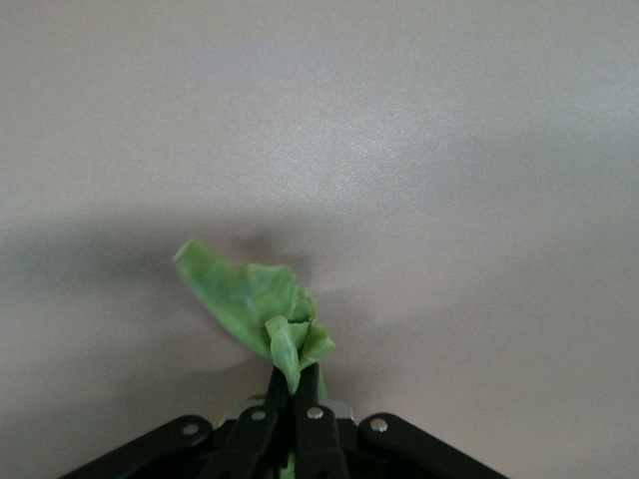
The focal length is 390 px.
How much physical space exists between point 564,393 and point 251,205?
0.175 m

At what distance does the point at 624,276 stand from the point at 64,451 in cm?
26.3

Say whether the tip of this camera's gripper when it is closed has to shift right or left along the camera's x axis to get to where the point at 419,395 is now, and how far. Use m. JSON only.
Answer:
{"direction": "right", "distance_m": 0.055}

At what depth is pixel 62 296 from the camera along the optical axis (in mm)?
150

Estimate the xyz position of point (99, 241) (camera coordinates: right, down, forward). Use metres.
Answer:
(-0.087, 0.000, 0.151)

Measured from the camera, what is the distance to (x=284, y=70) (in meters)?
0.155

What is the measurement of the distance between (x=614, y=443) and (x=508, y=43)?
0.201 m

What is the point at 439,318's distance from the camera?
0.174 metres

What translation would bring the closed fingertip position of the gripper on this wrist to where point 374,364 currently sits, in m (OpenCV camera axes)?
(0.034, -0.005, 0.008)

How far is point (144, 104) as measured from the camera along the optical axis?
14.8 centimetres

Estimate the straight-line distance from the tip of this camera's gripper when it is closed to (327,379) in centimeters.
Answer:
1.4

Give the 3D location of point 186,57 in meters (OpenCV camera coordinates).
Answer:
(-0.053, -0.071, 0.149)

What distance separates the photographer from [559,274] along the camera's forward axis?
0.181 m

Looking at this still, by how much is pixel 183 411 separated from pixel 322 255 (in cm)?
8.8

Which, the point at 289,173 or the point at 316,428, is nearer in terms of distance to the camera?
the point at 316,428

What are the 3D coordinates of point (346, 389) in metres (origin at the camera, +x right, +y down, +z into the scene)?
(0.011, 0.066, 0.171)

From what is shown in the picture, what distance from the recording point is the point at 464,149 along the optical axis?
169mm

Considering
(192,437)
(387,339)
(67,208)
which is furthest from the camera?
(387,339)

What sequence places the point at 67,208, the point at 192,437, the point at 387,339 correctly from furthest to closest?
the point at 387,339
the point at 67,208
the point at 192,437

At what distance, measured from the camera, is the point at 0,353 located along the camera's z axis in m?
0.149

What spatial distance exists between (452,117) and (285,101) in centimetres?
7.3

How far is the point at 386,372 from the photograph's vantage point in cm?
17.3

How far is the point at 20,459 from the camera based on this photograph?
153 millimetres

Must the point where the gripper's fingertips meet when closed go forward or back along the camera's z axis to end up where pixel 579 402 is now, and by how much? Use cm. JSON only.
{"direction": "forward", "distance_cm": 2.4}

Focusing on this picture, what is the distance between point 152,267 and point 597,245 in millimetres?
202

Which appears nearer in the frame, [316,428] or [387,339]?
[316,428]

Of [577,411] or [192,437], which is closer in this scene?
[192,437]
